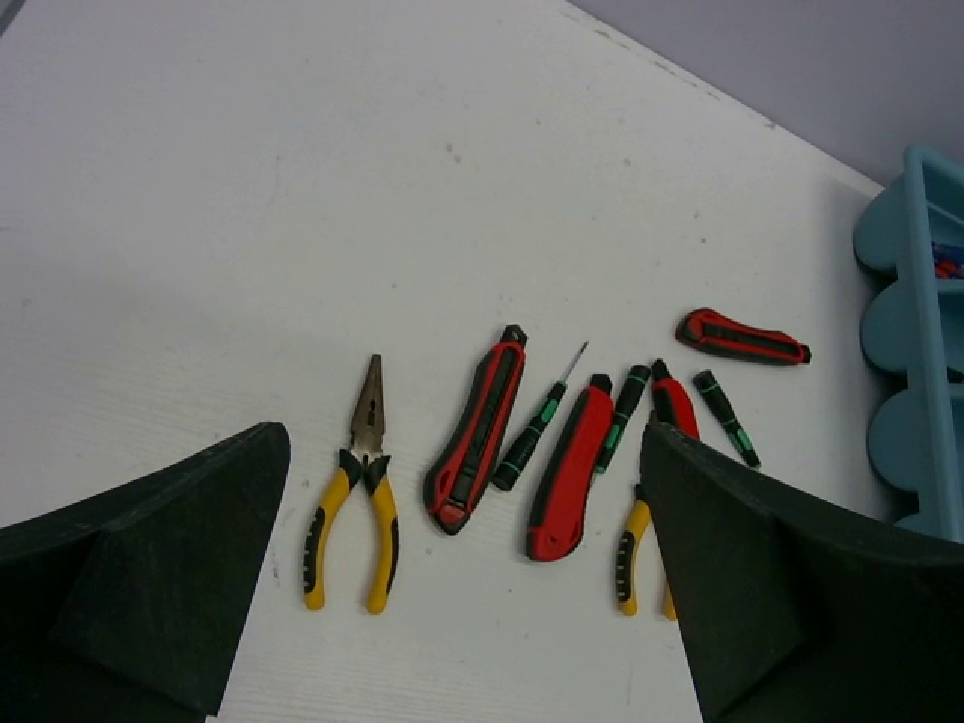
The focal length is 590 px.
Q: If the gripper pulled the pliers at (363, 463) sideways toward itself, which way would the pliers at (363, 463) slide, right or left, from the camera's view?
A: Right
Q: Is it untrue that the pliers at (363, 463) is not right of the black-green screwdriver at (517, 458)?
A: No
